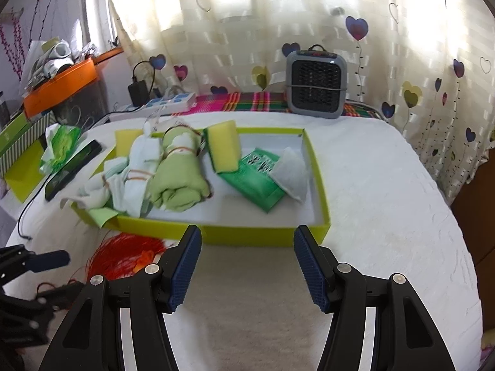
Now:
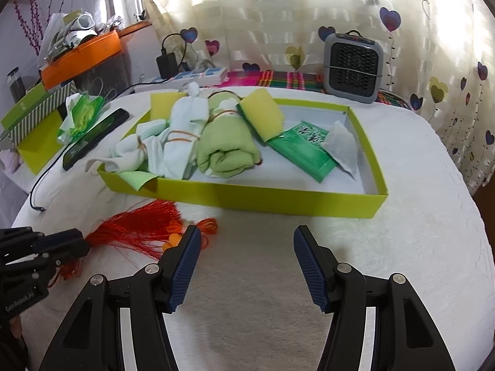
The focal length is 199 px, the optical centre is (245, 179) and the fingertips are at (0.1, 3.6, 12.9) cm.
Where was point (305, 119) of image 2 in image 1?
[260, 145]
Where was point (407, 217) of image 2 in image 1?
[364, 240]
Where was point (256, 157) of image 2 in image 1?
[203, 192]
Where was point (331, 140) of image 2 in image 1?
[279, 168]
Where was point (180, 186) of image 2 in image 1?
[137, 223]
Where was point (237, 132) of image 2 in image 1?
[183, 170]
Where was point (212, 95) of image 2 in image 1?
[168, 131]
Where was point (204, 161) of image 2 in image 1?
[157, 198]
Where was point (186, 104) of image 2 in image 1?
[141, 143]
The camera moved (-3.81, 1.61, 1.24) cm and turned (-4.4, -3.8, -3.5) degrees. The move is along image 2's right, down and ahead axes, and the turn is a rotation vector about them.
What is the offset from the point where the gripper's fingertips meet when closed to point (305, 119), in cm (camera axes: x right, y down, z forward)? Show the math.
Same point in image 1: (260, 145)
Lens distortion: too large to triangulate
Estimated depth ≈ 24.5 cm
Right of the camera ≈ 7.8 cm
Down from the camera ≈ -7.9 cm
From the fingertips = (right, down, depth) - fingertips = (7.8, -7.9, 24.5) - (0.1, 3.6, 12.9) = (7.7, -11.5, 11.6) cm
Between the fingers? no
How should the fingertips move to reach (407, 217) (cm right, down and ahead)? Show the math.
Same point in image 1: (364, 240)
Lens distortion: too large to triangulate
Estimated depth ≈ 14.5 cm
Right of the camera ≈ 16.0 cm
Down from the camera ≈ 3.8 cm
From the fingertips = (right, down, depth) - fingertips = (16.0, 3.8, 14.5) - (0.1, 3.6, 12.9) = (15.9, 0.2, 1.6) cm
Between the fingers? no
